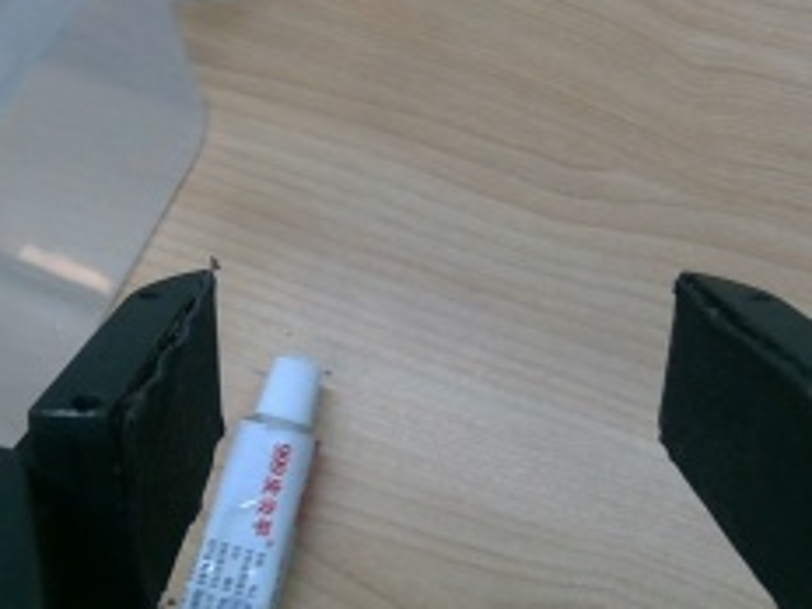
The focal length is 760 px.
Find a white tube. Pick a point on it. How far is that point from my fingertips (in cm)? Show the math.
Where the fingertips would meet: pixel (436, 316), depth ~ 11.2 cm
White tube: pixel (239, 554), depth ~ 17.8 cm
Forward = object depth - fingertip depth = 17.8 - 11.2 = 6.6 cm
Right of the fingertips ~ -4.1 cm
Down from the fingertips ~ 6.0 cm
Total distance = sqrt(forward**2 + right**2 + down**2) = sqrt(6.6**2 + (-4.1)**2 + 6.0**2) = 9.8 cm
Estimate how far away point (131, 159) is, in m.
0.24
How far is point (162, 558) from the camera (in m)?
0.08
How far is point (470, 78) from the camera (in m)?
0.25
